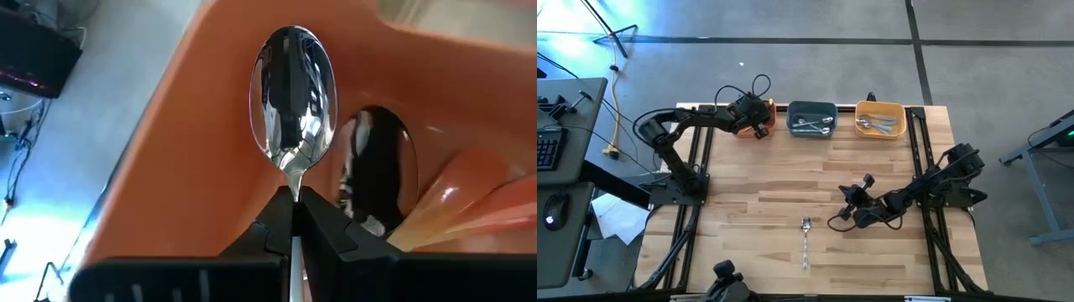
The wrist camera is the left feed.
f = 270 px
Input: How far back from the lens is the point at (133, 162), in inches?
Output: 3.5 in
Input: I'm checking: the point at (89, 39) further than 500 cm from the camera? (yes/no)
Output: no
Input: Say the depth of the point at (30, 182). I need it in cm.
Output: 207.9 cm
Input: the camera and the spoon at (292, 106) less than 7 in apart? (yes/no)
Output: yes
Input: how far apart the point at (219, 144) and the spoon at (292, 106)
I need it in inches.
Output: 1.4 in
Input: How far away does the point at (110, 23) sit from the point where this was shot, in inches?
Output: 76.3 in
